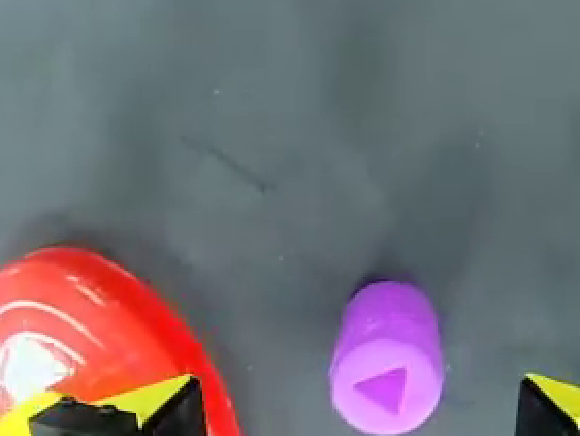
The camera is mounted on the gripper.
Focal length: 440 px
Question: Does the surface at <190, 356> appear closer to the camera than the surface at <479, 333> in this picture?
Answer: nope

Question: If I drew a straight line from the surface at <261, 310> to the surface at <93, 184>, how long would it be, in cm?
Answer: around 9.3 centimeters

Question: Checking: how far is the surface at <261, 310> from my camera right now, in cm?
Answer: around 16.6 centimeters

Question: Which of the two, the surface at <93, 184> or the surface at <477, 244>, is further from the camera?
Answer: the surface at <93, 184>

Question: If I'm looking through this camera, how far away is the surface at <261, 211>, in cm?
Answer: around 16.3 centimeters

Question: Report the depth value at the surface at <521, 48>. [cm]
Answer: around 13.4 centimeters

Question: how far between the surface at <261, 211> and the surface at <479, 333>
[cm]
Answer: around 9.3 centimeters

